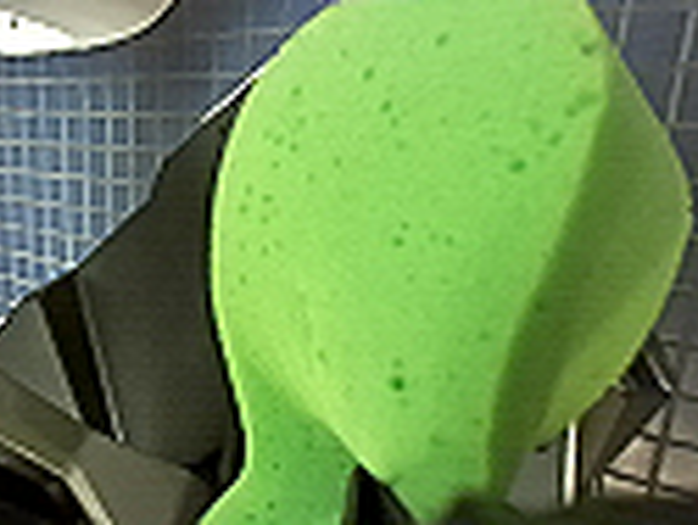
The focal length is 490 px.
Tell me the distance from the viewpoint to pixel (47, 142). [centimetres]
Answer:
82.0 cm
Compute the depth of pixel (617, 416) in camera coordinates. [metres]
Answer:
0.272 m
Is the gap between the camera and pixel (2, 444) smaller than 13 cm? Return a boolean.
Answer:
False
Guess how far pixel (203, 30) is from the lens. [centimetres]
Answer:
65.5 cm
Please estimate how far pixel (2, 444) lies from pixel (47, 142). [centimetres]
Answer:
72.6 cm
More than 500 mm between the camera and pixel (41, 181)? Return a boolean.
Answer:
True
